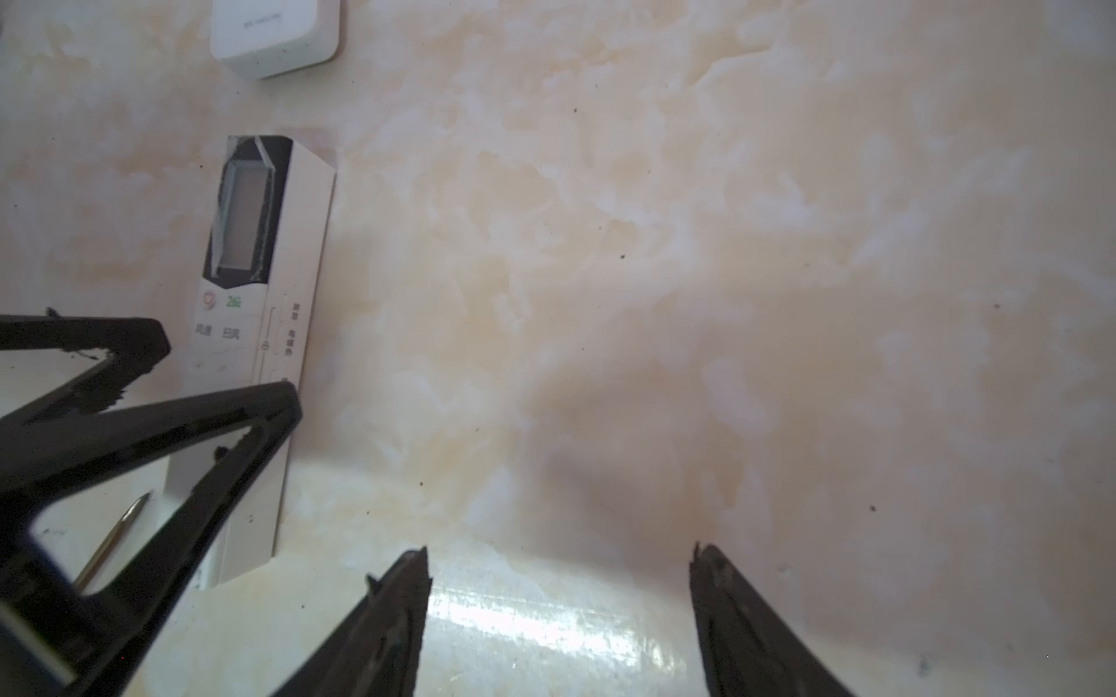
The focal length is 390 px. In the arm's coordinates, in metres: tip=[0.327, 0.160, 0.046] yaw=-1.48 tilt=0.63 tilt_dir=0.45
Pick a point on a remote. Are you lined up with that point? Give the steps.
Remote: pixel (253, 337)
Going straight down, the gripper lands at: (578, 525)
Offset right in the image: about -0.113 m
Offset up in the image: about 0.059 m
Image right, in the arm's axes = (cos(yaw), sin(yaw)) = (cos(-1.48), sin(-1.48)) = (0.091, -0.996)
Image up, in the arm's axes = (-sin(yaw), cos(yaw)) = (0.996, 0.091)
Move = offset right * image right + offset up * image up = -0.113 * (0.091, -0.996) + 0.059 * (0.996, 0.091) = (0.048, 0.118) m
New position = tip + move = (0.327, 0.160) + (0.048, 0.118) = (0.375, 0.278) m
Length of the move = sqrt(0.048^2 + 0.118^2) = 0.127 m
Lined up (within 0.02 m)? 0.127 >= 0.02, so no
